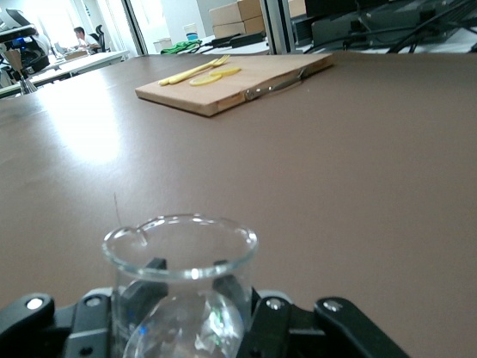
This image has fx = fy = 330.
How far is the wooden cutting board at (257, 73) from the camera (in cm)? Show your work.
Actual span ≈ 26.7 cm
Endpoints: (164, 104), (318, 54)
Span in pixels = √((318 − 164)² + (104 − 54)²) = 162 px
Depth = focal length × actual span / span in pixels = 330 × 26.7 / 162 = 54.4 cm
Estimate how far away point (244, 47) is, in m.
1.05
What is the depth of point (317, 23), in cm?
65.8
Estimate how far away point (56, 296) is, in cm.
19.9
